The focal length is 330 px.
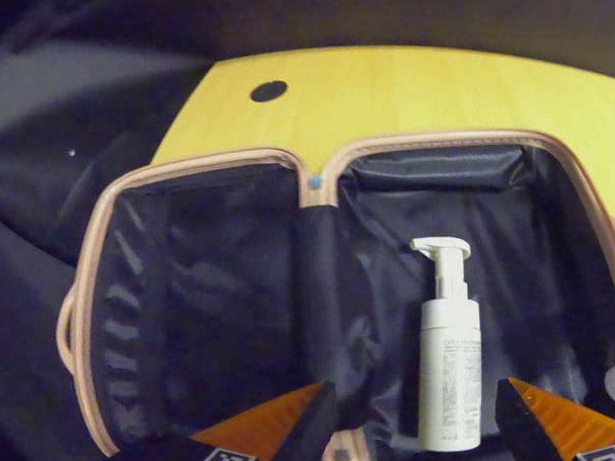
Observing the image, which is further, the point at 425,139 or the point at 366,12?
the point at 366,12

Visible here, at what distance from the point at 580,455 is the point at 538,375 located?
0.621 feet

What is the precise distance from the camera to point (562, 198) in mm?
228

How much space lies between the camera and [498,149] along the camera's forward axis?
0.252 metres

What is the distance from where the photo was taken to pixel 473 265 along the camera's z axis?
0.810ft

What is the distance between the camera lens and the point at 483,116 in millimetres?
345

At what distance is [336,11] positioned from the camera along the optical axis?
402mm

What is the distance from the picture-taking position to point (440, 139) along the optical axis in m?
0.259

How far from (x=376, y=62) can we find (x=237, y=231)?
35.9cm

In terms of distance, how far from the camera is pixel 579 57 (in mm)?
363

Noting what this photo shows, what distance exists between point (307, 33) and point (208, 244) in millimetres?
416

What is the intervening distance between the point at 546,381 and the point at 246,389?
9.51 inches

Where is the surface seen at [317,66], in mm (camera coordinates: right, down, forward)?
(-6, -286, 456)

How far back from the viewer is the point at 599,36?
0.965 ft

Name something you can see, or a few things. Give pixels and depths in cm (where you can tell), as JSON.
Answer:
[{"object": "counter", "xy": [435, 94], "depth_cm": 37.7}, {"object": "open suitcase", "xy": [194, 299]}]

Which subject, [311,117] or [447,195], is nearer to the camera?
[447,195]

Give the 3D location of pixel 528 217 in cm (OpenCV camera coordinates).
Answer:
(20.0, -1.6, 25.2)
